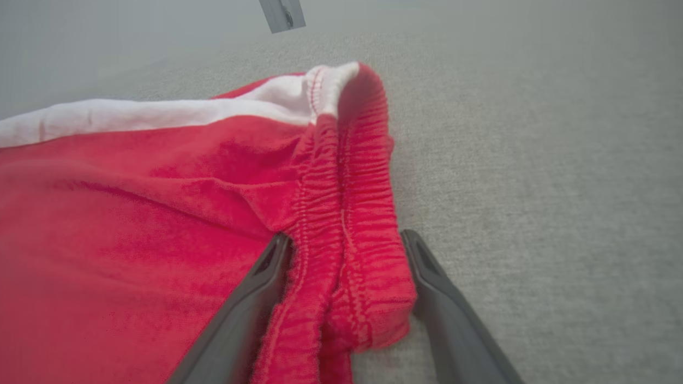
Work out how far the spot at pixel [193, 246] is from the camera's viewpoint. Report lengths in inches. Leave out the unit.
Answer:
4.0
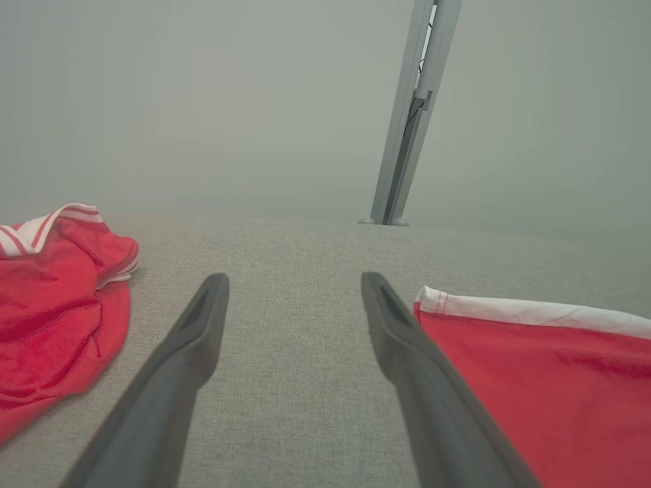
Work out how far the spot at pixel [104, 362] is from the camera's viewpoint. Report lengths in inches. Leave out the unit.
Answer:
8.3
